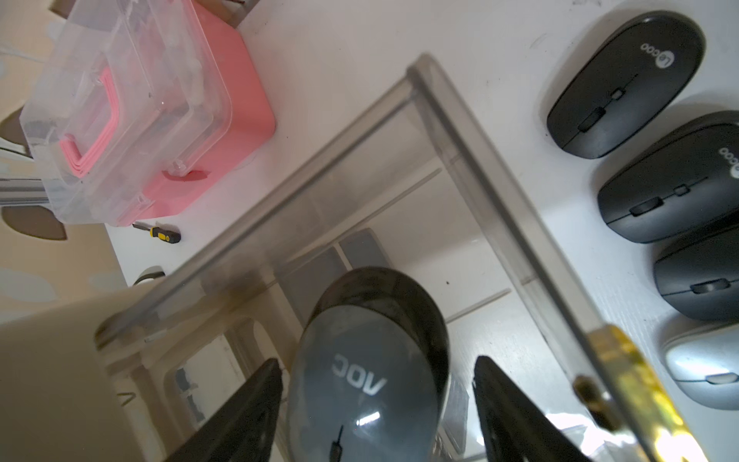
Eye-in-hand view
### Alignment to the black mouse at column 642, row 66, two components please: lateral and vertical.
right: 176mm, up: 101mm

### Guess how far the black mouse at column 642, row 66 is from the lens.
approx. 170mm

